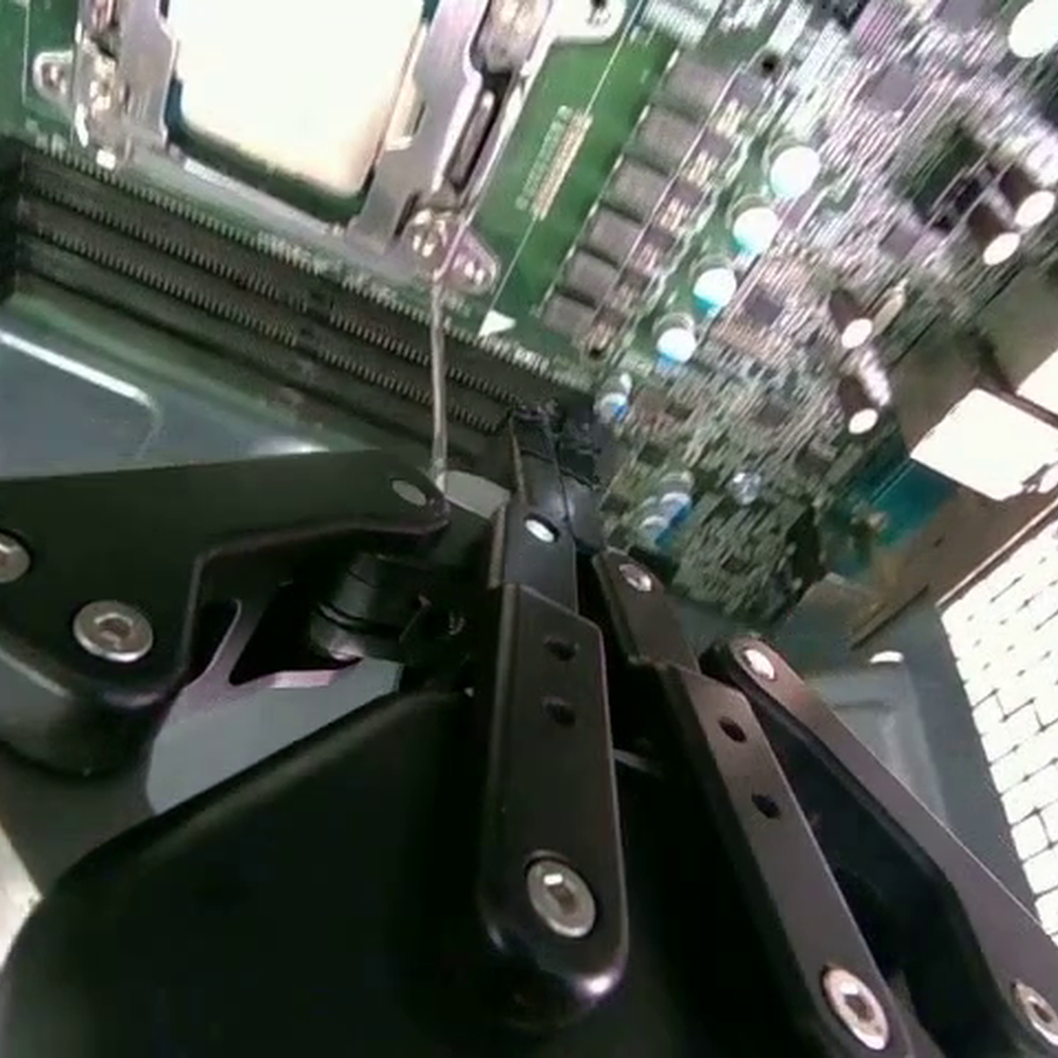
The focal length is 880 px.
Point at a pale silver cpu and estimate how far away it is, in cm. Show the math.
Location: (283, 91)
Edges: (181, 98), (393, 98)
Size in the image = 393 - 181 = 212 px
Real size ~ 4.2 cm
Depth = focal length * real size / size in the image = 880 * 4.2 / 212 = 17.4 cm
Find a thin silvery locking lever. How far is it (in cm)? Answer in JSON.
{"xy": [437, 355], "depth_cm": 19.9}
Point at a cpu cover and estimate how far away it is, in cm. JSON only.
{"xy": [470, 122], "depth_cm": 16.5}
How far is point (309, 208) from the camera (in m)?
0.182
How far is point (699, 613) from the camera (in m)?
0.244
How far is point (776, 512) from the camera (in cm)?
21.9
